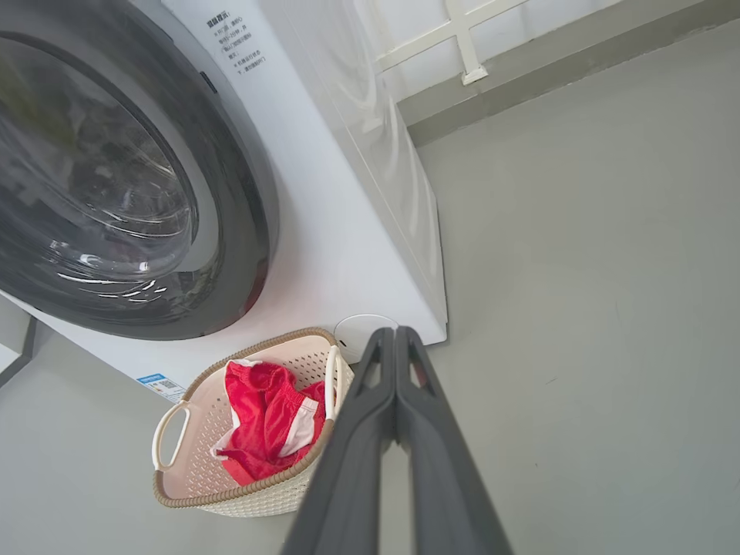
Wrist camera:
**Question:** the camera and the spot at pixel (530, 298) more than 0.4m apart?
**Answer:** yes

**Question:** dist the spot at pixel (159, 406) to the spot at pixel (45, 397) in m?
**Answer:** 0.792

**Question:** From the camera's point of view, is the spot at pixel (555, 335) more than 0.7m away?
**Answer:** no

